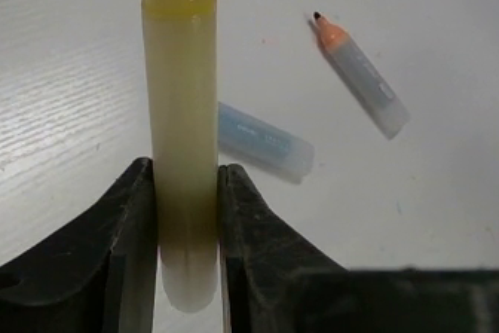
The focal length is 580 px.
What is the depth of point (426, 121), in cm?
44.1
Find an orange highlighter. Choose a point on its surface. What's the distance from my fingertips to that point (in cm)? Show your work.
Where the fingertips would meet: pixel (189, 172), depth ~ 14.9 cm
Orange highlighter: pixel (383, 107), depth ~ 41.0 cm
Ahead = object depth - fingertip depth = 41.0 - 14.9 = 26.1 cm
Right of the fingertips ~ 12.7 cm
Down from the fingertips ~ -1.7 cm
Distance = sqrt(ahead**2 + right**2 + down**2) = sqrt(26.1**2 + 12.7**2 + (-1.7)**2) = 29.1 cm
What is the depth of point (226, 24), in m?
0.384
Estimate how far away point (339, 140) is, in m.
0.388
